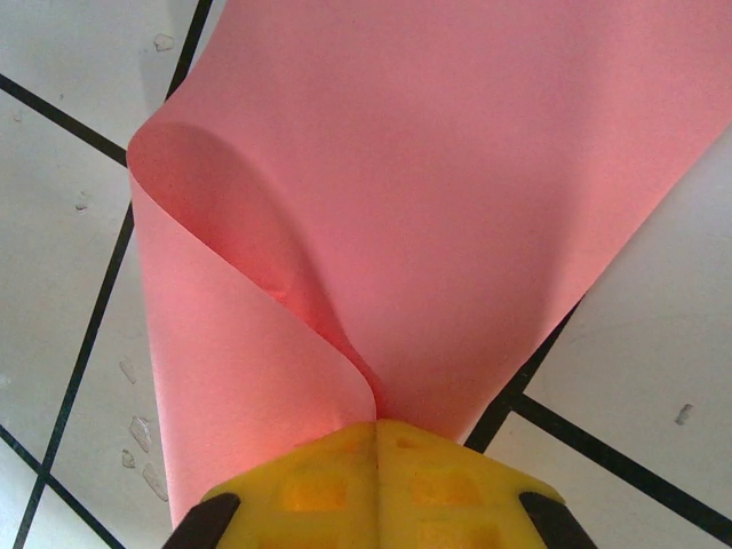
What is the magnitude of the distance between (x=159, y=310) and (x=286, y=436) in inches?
1.74

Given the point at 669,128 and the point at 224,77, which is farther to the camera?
the point at 224,77

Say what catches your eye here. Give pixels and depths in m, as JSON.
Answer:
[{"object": "white gridded table", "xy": [641, 378], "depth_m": 0.076}]

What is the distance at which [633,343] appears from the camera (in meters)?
0.076

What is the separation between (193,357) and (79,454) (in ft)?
0.196

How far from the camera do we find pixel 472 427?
8.8 centimetres

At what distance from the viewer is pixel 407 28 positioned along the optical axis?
0.087 meters

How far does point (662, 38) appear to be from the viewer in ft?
0.235

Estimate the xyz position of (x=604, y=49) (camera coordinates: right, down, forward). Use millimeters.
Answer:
(40, -38, 75)

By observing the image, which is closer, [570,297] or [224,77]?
[570,297]

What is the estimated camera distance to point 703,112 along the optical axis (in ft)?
0.231

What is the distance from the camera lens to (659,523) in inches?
3.03

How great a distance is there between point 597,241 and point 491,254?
0.018 meters

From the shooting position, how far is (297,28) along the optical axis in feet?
0.312

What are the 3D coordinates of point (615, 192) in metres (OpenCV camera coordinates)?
(0.042, -0.015, 0.076)

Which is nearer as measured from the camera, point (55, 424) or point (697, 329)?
point (697, 329)

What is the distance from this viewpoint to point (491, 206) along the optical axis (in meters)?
0.083

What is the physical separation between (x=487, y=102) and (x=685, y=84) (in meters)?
0.031
